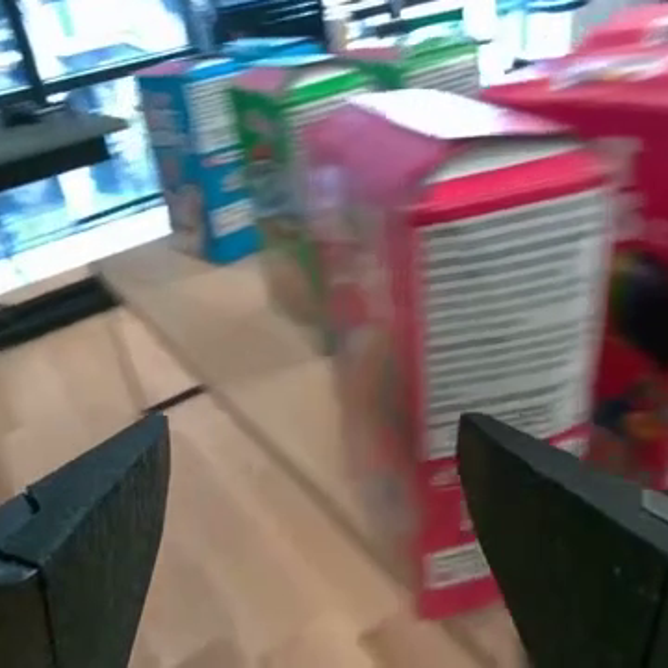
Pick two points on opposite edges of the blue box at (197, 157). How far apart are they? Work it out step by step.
Physical size ≈ 12.4 cm
Endpoints: (188, 58), (206, 257)
Apparent size = √((206 - 188)² + (257 - 58)²) = 200 px
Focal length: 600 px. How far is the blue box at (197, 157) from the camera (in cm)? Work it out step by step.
Depth = focal length · physical size / apparent size = 600 · 12.4 / 200 = 37.2 cm
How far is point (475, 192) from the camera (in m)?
0.11
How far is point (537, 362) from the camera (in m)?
0.13
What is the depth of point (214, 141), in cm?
36.8
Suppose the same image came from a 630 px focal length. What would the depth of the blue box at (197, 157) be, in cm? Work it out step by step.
Depth = focal length · physical size / apparent size = 630 · 12.4 / 200 = 39.1 cm
